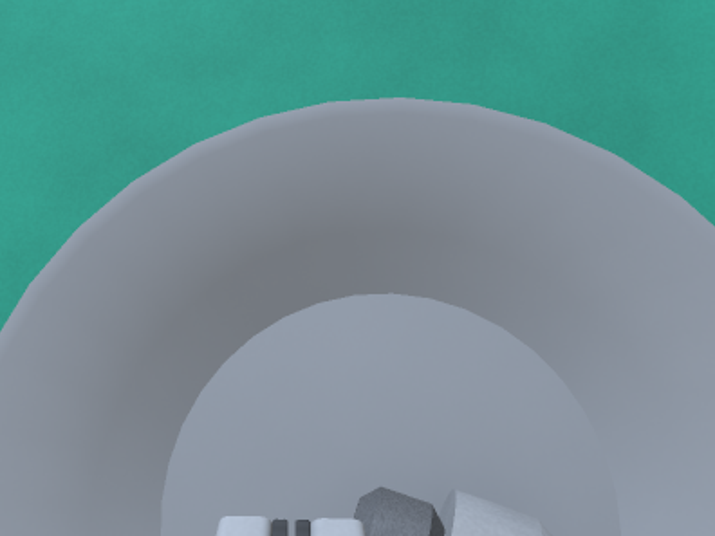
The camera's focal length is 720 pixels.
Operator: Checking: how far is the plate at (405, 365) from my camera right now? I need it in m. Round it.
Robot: 0.14 meters
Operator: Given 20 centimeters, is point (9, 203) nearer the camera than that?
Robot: Yes
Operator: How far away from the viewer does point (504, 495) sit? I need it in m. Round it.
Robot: 0.13 meters
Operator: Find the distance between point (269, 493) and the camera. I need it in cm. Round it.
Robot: 13 centimeters
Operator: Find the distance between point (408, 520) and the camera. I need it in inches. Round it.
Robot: 4 inches
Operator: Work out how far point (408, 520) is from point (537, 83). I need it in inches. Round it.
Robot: 4 inches
